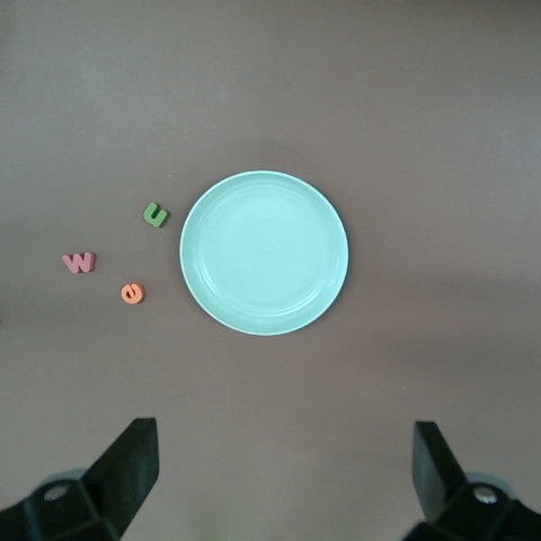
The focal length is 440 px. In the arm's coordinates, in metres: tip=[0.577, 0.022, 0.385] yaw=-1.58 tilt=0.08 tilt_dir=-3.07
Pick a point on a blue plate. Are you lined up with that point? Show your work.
Blue plate: pixel (264, 245)
Going straight down, the gripper lands at: (304, 259)
Error right in the image ~ -0.048 m
Error up in the image ~ 0.020 m
Image right, in the arm's axes = (cos(yaw), sin(yaw)) = (cos(-1.58), sin(-1.58)) = (-0.009, -1.000)
Image up, in the arm's axes = (-sin(yaw), cos(yaw)) = (1.000, -0.009)
Move = error right * image right + error up * image up = -0.048 * (-0.009, -1.000) + 0.020 * (1.000, -0.009) = (0.020, 0.048) m
New position = tip + move = (0.577, 0.022) + (0.020, 0.048) = (0.597, 0.070) m
Length of the move = sqrt(0.020**2 + 0.048**2) = 0.052 m
Lined up (within 0.02 m)? 0.052 >= 0.02, so no
